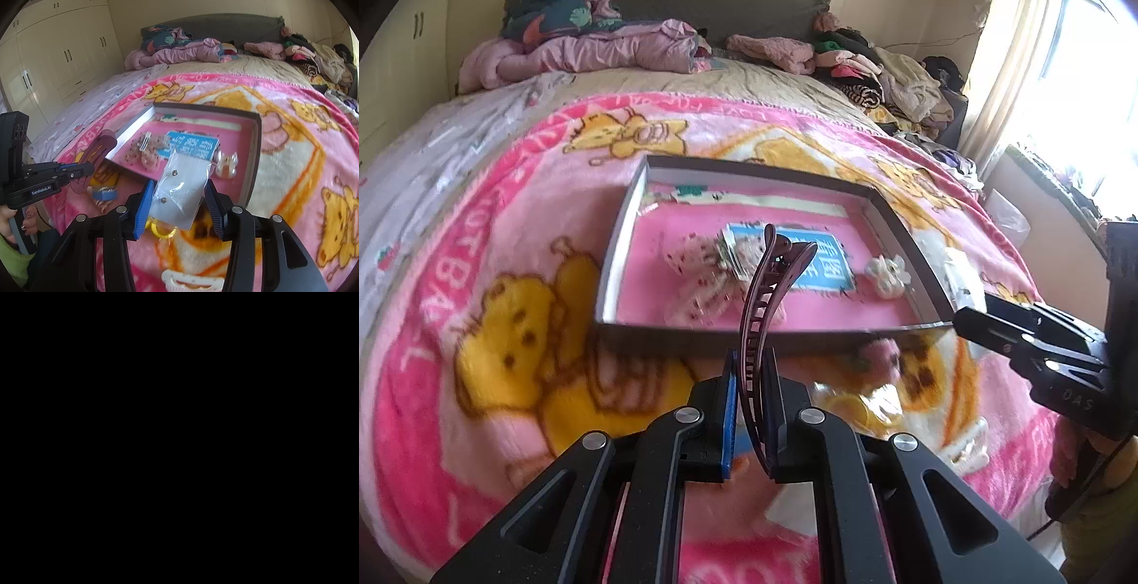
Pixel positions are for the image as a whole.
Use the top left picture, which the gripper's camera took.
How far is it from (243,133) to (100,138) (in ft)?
0.914

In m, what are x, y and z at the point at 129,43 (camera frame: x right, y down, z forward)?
(-0.967, -1.998, 2.079)

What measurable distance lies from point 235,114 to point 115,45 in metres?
2.975

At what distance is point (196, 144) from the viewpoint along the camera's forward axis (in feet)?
0.946

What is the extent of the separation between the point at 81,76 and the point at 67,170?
8.026ft

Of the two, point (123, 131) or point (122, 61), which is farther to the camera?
point (122, 61)

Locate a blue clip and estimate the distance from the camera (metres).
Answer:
(104,194), 0.203 metres

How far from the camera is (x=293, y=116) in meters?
0.304

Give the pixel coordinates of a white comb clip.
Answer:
(189,283)

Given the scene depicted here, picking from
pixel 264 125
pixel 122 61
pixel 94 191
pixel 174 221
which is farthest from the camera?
pixel 122 61

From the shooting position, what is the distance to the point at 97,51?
1.796m

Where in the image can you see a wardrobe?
(54, 54)

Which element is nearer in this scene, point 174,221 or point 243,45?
point 174,221

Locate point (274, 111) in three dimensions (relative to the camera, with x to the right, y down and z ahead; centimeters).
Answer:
(28.0, -10.3, 33.9)

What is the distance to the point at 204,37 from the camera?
4.868 ft

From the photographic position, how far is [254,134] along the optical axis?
0.920ft

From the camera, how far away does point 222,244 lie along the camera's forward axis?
14.9 centimetres

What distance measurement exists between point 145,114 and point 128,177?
202 millimetres

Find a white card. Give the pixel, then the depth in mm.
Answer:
(182,187), 115 mm

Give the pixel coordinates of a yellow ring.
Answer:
(162, 228)

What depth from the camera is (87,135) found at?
43.3cm

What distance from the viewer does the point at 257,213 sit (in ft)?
0.538
